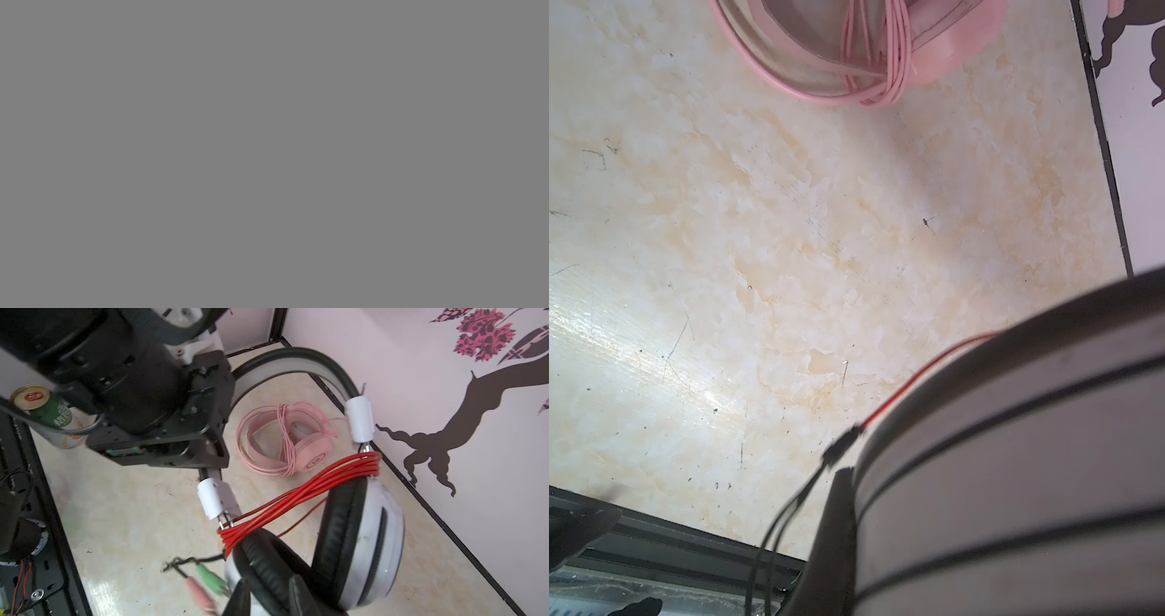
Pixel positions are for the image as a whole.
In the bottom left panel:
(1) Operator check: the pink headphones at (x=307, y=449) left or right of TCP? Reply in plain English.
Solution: My answer: right.
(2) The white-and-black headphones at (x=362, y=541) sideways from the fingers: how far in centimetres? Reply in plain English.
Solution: 5.9 centimeters to the right, approximately.
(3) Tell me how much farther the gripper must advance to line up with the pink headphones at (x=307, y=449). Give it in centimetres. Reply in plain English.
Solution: About 37.7 centimeters, forward only.
